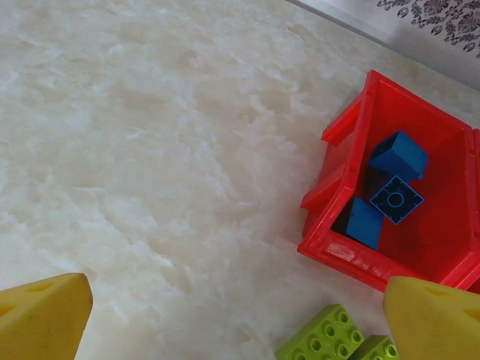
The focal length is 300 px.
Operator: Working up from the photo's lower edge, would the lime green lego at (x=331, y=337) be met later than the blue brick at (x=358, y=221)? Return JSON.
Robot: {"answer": "no"}
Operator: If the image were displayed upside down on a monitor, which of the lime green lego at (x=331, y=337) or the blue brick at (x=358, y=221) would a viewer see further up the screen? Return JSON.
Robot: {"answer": "the lime green lego"}
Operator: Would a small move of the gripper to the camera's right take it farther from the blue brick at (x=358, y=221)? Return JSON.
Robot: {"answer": "no"}
